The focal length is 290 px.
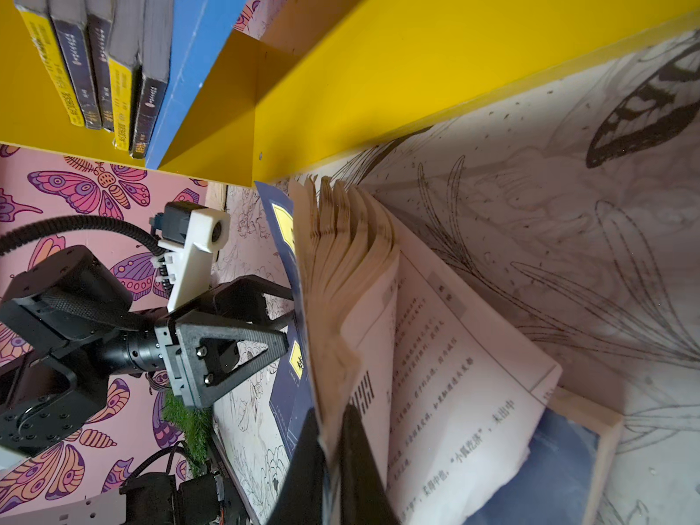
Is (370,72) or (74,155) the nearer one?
(370,72)

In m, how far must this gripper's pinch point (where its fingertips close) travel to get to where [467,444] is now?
0.08

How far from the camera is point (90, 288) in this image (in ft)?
0.73

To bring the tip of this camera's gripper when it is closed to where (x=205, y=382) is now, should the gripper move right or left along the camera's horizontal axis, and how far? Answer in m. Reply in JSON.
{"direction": "left", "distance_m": 0.101}

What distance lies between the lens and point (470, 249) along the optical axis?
17.5 centimetres

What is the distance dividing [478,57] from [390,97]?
0.06 meters

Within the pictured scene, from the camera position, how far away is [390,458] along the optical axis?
0.461 feet

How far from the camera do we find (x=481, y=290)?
16.9 cm

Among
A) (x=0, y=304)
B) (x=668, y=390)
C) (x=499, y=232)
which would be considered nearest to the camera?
(x=668, y=390)

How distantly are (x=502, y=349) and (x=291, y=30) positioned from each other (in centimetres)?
37.9

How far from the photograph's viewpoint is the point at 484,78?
0.16m

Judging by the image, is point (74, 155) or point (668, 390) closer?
point (668, 390)

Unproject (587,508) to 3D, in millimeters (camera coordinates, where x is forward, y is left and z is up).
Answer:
(121, -89, -87)

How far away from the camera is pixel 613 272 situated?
0.13 metres

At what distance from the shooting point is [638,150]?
123 millimetres

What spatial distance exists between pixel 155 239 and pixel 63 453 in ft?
2.24

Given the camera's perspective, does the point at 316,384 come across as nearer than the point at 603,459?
Yes

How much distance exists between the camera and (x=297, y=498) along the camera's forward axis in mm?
61

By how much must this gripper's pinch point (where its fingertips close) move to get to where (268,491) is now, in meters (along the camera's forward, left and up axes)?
(0.275, 0.095, -0.220)

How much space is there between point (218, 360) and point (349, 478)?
0.623 feet

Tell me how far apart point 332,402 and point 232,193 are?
1.690 feet

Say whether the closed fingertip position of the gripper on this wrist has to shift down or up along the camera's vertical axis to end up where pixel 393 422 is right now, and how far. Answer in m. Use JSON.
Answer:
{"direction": "down", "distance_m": 0.024}

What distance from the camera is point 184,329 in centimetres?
20.3

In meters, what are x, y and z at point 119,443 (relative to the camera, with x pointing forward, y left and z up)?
(0.647, 0.529, -0.388)

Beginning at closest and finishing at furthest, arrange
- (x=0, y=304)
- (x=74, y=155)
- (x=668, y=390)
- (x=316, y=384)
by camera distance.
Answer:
(x=316, y=384) → (x=668, y=390) → (x=0, y=304) → (x=74, y=155)

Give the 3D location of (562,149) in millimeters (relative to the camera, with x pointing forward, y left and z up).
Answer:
(142, -97, 49)

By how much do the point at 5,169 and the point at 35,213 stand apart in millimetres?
86
